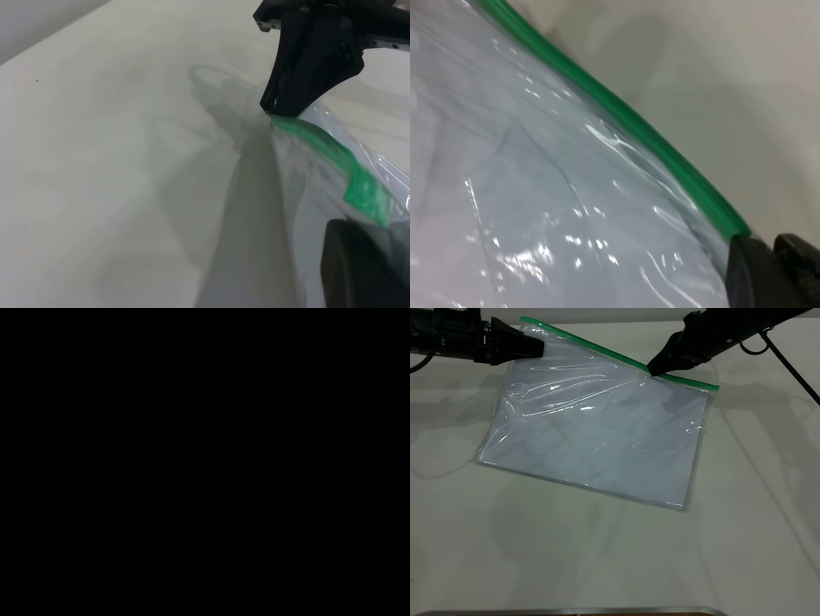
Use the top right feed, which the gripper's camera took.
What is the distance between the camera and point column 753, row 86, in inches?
Roughly 7.5 inches.

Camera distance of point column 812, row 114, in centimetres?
17.3 centimetres, roughly.

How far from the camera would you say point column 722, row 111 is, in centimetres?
About 19.1 centimetres.

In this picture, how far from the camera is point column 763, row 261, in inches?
4.1 inches.

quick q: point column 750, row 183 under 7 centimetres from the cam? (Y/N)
N

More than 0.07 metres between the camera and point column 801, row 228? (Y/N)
Y

